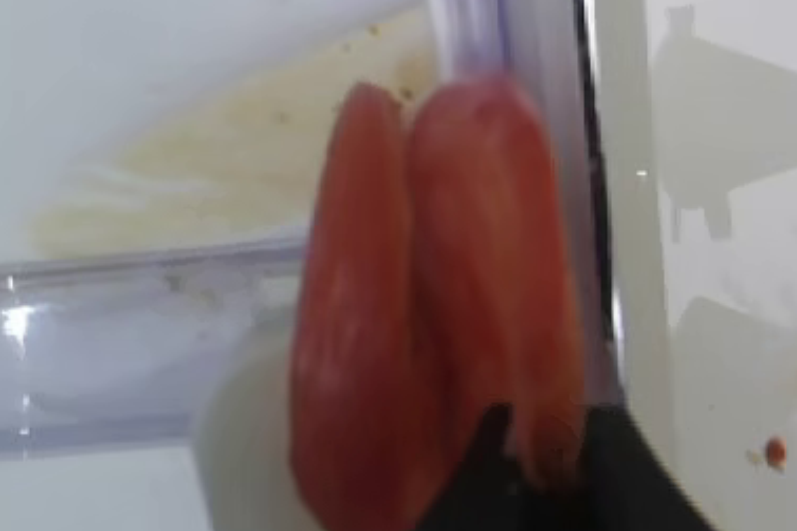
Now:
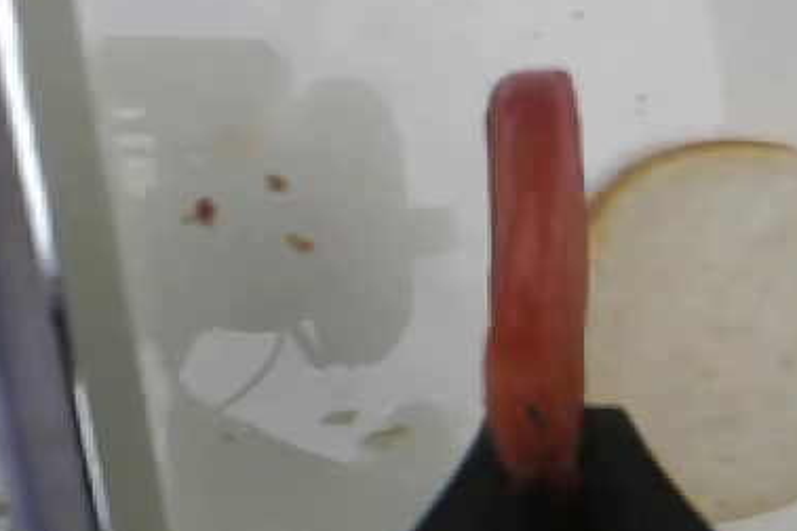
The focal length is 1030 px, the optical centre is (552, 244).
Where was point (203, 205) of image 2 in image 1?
[773, 446]
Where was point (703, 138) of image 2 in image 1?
out of view
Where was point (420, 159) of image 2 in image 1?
out of view
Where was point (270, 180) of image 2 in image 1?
out of view
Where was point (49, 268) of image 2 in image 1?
hidden
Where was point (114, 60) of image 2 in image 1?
[700, 289]
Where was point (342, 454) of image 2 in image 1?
out of view
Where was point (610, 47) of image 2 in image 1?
out of view
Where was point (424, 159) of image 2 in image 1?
out of view
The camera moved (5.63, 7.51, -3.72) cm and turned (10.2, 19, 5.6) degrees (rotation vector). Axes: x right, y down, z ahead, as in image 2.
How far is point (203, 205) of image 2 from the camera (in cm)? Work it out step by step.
In image 1: (773, 446)
Lens distortion: small
Corrected for the turn = (773, 446) rotated by (-10.2, -19, -5.6) degrees = (458, 634)
Disparity in y = 634 - 205 = 429 px
Pixels from centre = 634 - 244 = 390 px
Depth = (focal length * move down - pixels from centre * move ahead) / disparity = (1030 * 7.51 - 390 * (-3.72)) / 429 = (7735.3 - (-1450.8)) / 429 = 9186.1 / 429 = 21.4 cm
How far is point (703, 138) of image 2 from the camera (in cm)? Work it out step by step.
In image 1: out of view, so can't triangulate
Depth by eye ≈ 24.6 cm
